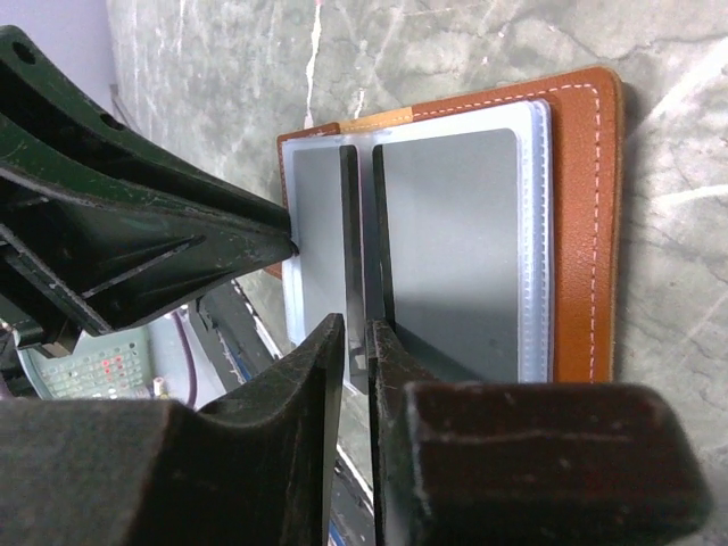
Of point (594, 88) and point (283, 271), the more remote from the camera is point (283, 271).
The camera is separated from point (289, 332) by 21.1 cm.
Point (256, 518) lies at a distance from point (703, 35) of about 10.2 cm.
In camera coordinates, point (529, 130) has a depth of 9.3 cm.
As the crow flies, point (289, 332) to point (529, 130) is 15.0 cm.
